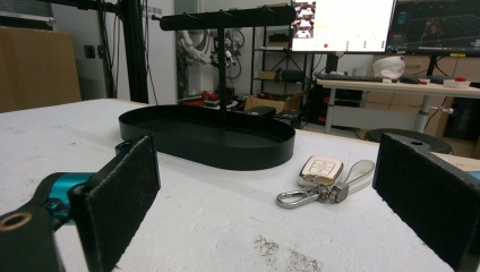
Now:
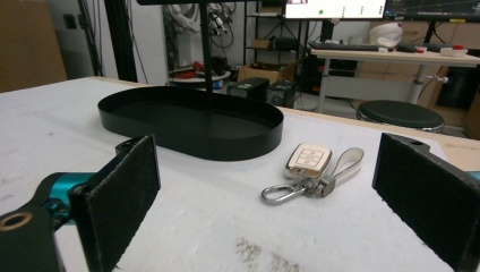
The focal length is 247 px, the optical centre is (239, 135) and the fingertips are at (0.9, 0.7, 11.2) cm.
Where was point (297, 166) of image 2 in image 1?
[310, 173]
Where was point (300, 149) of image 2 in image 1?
[312, 160]
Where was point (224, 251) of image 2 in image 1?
[243, 246]
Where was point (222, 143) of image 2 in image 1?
[237, 152]
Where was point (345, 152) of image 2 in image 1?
[356, 163]
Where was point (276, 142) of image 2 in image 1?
[288, 155]
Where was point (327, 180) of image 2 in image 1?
[341, 186]
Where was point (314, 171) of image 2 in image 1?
[327, 179]
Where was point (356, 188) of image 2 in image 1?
[369, 196]
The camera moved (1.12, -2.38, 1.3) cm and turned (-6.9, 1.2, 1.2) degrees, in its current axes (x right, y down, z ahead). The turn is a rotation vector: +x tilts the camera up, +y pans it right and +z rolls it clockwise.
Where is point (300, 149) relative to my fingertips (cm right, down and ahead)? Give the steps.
Match in image 1: (312, 160)
Lens distortion: small
With the camera's turn undone = (312, 160) rotated by (6.9, -1.2, -1.2) degrees = (306, 129)
Disparity in y = 129 - 149 = -20 px
Pixels from centre = 129 - 135 = -6 px
Depth = (focal length * move down - pixels from centre * move ahead) / disparity = (247 * (-2.38) - (-6) * 1.3) / (-20) = (-587.86 - (-7.8)) / (-20) = -580.06 / (-20) = 29.0 cm
Right of the camera = (x - centre x) * depth / focal length = (300 - 239) * 29.0 / 247 = 7.2 cm
Down from the camera = (y - centre y) * depth / focal length = (149 - 135) * 29.0 / 247 = 1.6 cm
From the fingertips = (right, down, depth) - fingertips = (7.2, 1.6, 29.0) - (0.9, 0.7, 11.2) = (6.3, 0.9, 17.8) cm
Would closing now pinch that exact spot? no
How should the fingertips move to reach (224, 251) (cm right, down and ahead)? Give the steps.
Match in image 1: (243, 246)
Lens distortion: small
With the camera's turn undone = (243, 246) rotated by (6.9, -1.2, -1.2) degrees = (240, 212)
Disparity in y = 212 - 251 = -39 px
Pixels from centre = 212 - 135 = 77 px
Depth = (focal length * move down - pixels from centre * move ahead) / disparity = (247 * (-2.38) - 77 * 1.3) / (-39) = (-587.86 - 100.1) / (-39) = -687.96 / (-39) = 17.6 cm
Right of the camera = (x - centre x) * depth / focal length = (224 - 239) * 17.6 / 247 = -1.1 cm
Down from the camera = (y - centre y) * depth / focal length = (251 - 135) * 17.6 / 247 = 8.3 cm
From the fingertips = (right, down, depth) - fingertips = (-1.1, 8.3, 17.6) - (0.9, 0.7, 11.2) = (-2.0, 7.6, 6.4) cm
Would closing now pinch that exact spot? no
